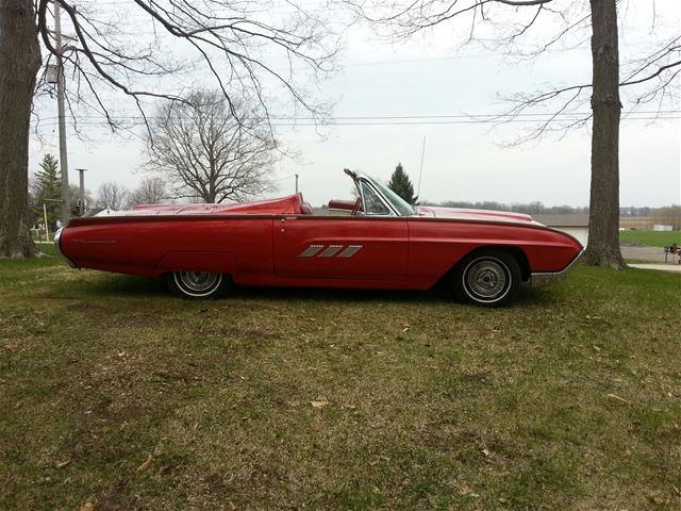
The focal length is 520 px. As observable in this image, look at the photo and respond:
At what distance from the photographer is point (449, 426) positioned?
2.94 meters

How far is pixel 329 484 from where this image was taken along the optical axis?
8.02 ft

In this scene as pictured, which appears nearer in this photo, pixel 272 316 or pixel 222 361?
pixel 222 361

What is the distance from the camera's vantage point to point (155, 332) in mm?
4219

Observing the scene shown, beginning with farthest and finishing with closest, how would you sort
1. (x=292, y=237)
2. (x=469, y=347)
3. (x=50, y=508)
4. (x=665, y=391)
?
1. (x=292, y=237)
2. (x=469, y=347)
3. (x=665, y=391)
4. (x=50, y=508)

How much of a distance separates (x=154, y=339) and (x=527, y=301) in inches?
148

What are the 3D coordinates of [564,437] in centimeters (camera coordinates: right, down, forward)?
(124, 100, 287)

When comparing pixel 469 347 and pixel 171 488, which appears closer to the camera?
pixel 171 488

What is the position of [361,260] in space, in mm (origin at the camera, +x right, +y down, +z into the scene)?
(205, 47, 5121)

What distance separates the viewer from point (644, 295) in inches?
238

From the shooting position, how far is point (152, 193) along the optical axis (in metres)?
55.7

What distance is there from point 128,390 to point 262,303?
6.93 feet

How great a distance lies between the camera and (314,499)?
2346 millimetres

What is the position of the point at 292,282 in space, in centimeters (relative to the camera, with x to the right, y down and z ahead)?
(-49, 28, 529)

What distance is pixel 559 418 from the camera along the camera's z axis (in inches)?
120

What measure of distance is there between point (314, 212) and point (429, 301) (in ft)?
5.51

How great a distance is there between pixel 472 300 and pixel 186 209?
3.18 metres

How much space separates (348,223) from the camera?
5.15m

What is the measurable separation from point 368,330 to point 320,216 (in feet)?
4.28

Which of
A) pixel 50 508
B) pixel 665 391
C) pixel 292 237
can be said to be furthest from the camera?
pixel 292 237

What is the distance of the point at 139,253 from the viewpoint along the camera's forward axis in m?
5.25

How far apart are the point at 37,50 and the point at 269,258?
705cm

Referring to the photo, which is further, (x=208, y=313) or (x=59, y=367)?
(x=208, y=313)
